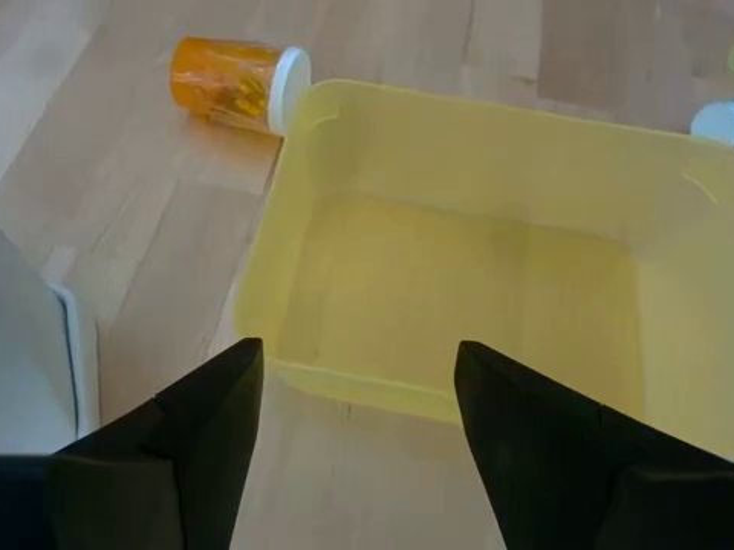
- How far past the fingertips, in the pointing direction, is the yellow bin at 513,262? Tell me briefly.
- Approximately 143 millimeters.
- How far across, left or right, is the yellow bin at 513,262 from the jaws? Tell me briefly.
- Just about 89 millimeters right.
